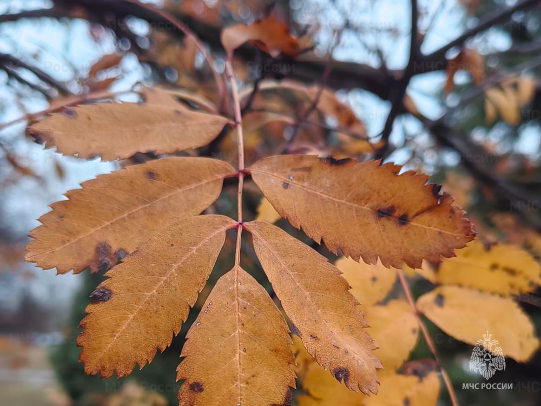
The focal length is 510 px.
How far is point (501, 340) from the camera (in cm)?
14.2
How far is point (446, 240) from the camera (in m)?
0.104
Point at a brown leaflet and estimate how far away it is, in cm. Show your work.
Location: (364, 209)
Edges: (249, 170), (473, 238)
Apparent size = sqrt((473 - 249)^2 + (238 - 170)^2) = 234 px
Actual size ≈ 5.0 cm
Depth = focal length * actual size / apparent size = 510 * 5.0 / 234 = 10.9 cm
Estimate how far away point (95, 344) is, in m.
0.097
